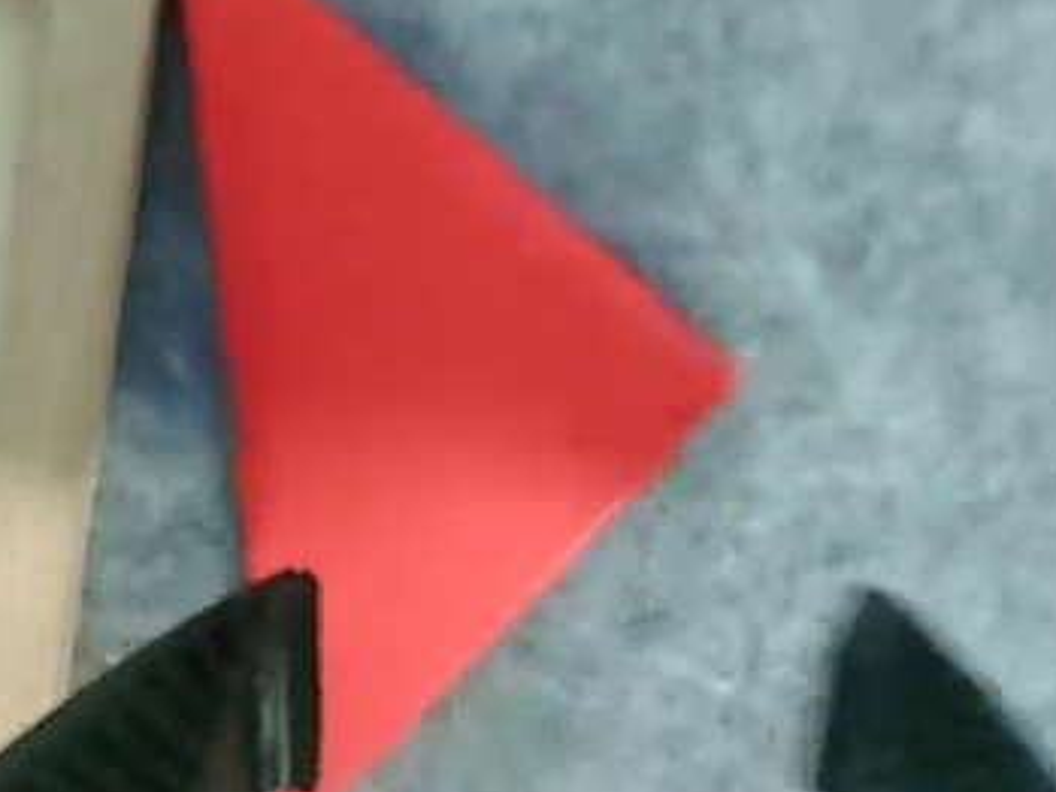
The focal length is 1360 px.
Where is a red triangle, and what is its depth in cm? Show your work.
Pixel: (464, 385)
Edge pixels: (228, 368), (676, 316)
Apparent span = sqrt((676 - 228)^2 + (368 - 316)^2) = 451 px
Real span: about 4.4 cm
Distance from the camera = focal length * real span / apparent span = 1360 * 4.4 / 451 = 13.3 cm
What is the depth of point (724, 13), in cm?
12.8
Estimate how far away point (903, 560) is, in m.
0.142
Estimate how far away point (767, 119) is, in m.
0.131
